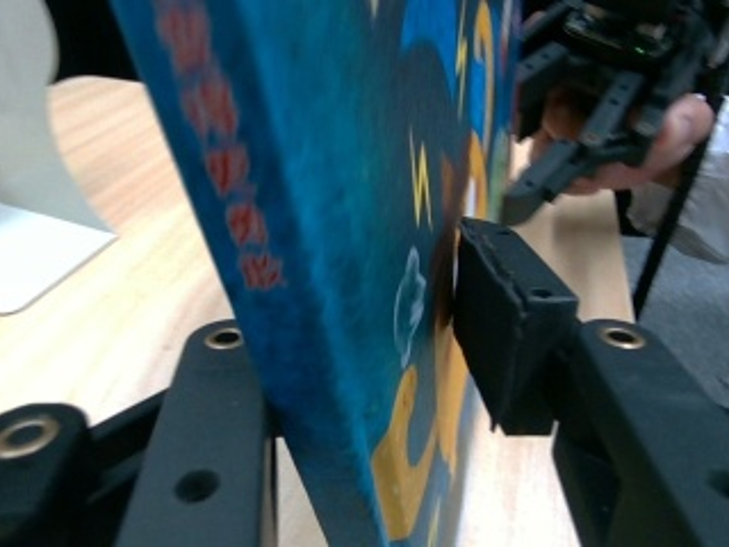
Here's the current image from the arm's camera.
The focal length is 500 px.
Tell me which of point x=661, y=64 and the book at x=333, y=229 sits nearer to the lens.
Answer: That would be the book at x=333, y=229.
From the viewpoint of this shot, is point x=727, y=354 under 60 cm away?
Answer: No.
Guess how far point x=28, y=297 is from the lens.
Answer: 27.9 cm or so.
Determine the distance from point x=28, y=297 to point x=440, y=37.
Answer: The distance is about 28.7 cm.
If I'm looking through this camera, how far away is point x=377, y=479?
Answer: Point x=377, y=479 sits about 7.6 cm away.
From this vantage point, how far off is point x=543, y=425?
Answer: Depth: 8.7 cm.
